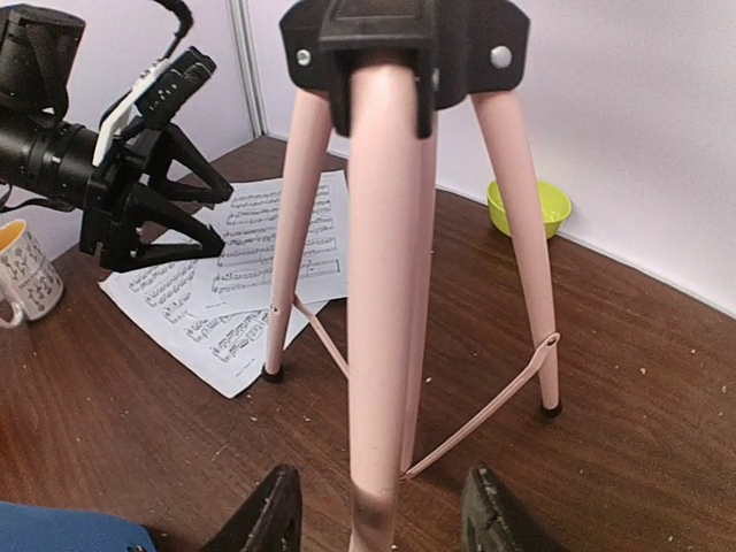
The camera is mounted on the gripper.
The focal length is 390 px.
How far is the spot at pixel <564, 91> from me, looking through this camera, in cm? 40.6 cm or so.
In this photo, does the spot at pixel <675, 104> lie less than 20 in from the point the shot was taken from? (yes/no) yes
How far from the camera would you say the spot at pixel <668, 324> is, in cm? Looks like 36.4 cm.
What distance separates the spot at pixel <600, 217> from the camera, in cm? It's 46.1 cm away.
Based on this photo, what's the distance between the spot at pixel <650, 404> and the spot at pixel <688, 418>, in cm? 4.8 cm
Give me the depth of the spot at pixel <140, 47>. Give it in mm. Approximately 528 mm.
